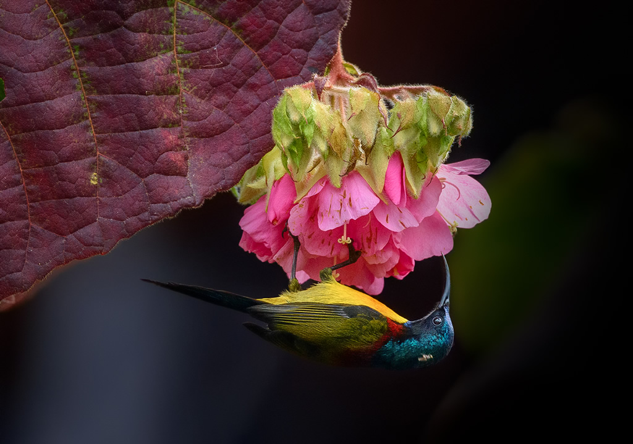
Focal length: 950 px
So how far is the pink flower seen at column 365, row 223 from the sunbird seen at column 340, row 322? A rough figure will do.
roughly 8 centimetres
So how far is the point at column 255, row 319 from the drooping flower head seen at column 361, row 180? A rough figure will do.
roughly 9 centimetres
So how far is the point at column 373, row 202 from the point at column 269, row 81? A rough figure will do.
roughly 5 centimetres
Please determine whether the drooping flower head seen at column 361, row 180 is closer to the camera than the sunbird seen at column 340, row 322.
yes
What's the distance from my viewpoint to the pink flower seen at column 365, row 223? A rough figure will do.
roughly 29 centimetres
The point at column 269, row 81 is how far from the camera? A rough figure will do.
roughly 27 centimetres
